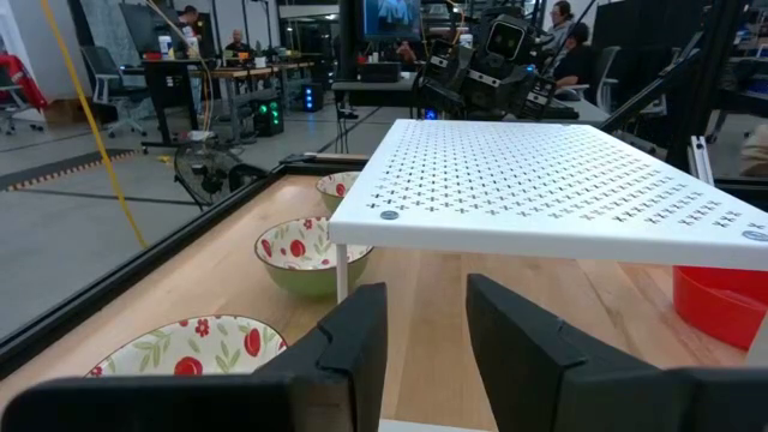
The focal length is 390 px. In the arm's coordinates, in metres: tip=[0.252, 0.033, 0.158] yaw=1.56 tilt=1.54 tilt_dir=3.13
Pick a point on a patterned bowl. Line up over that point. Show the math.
Patterned bowl: at (222, 343)
Going straight down, the gripper lands: below the image
Offset right in the image ≈ -0.128 m
Offset up in the image ≈ 0.133 m
Image right, in the arm's axes = (cos(yaw), sin(yaw)) = (cos(1.56), sin(1.56)) = (0.011, 1.000)
Image up, in the arm's axes = (-sin(yaw), cos(yaw)) = (-1.000, 0.011)
Move = offset right * image right + offset up * image up = -0.128 * (0.011, 1.000) + 0.133 * (-1.000, 0.011) = (-0.134, -0.127) m
Target = tip + move = (0.252, 0.033) + (-0.134, -0.127) = (0.118, -0.094) m
Length of the move = sqrt((-0.134)^2 + (-0.127)^2) = 0.185 m
Lined up to begin with (within 0.02 m)? 0.185 >= 0.02, so no
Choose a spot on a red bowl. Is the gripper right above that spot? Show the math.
Red bowl: at (724, 322)
Going straight down, the gripper lands: below the image
Offset right in the image ≈ 0.283 m
Offset up in the image ≈ 0.183 m
Image right, in the arm's axes = (cos(yaw), sin(yaw)) = (cos(1.56), sin(1.56)) = (0.011, 1.000)
Image up, in the arm's axes = (-sin(yaw), cos(yaw)) = (-1.000, 0.011)
Move = offset right * image right + offset up * image up = 0.283 * (0.011, 1.000) + 0.183 * (-1.000, 0.011) = (-0.180, 0.285) m
Target = tip + move = (0.252, 0.033) + (-0.180, 0.285) = (0.072, 0.318) m
Length of the move = sqrt((-0.180)^2 + 0.285^2) = 0.337 m
Lined up (within 0.02 m)? 0.337 >= 0.02, so no
